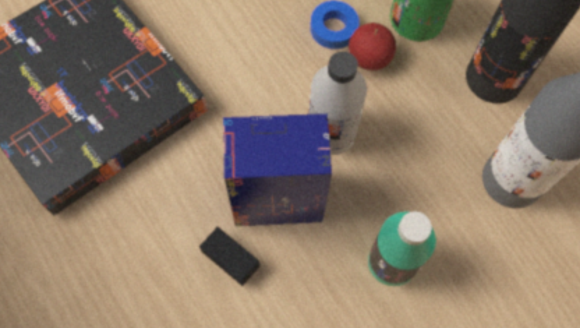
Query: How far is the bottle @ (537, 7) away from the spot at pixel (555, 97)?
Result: roughly 110 millimetres
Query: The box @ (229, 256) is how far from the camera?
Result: roughly 727 millimetres
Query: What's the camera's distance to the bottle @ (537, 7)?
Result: roughly 660 millimetres
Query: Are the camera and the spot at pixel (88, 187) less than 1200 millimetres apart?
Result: yes
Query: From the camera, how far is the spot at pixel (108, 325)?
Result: roughly 725 millimetres
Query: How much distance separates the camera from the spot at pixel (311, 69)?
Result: roughly 851 millimetres
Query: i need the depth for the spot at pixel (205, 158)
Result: roughly 802 millimetres
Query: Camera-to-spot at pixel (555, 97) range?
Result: roughly 606 millimetres
